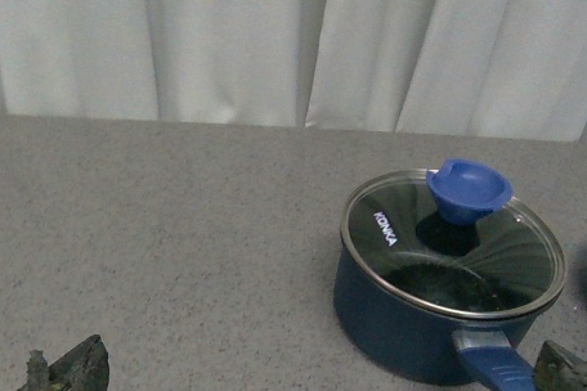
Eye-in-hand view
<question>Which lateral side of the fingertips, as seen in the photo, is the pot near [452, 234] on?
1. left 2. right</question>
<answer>2</answer>
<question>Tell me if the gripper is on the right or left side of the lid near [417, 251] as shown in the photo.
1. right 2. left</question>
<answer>2</answer>
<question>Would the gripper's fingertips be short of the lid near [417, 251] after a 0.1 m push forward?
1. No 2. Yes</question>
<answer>2</answer>
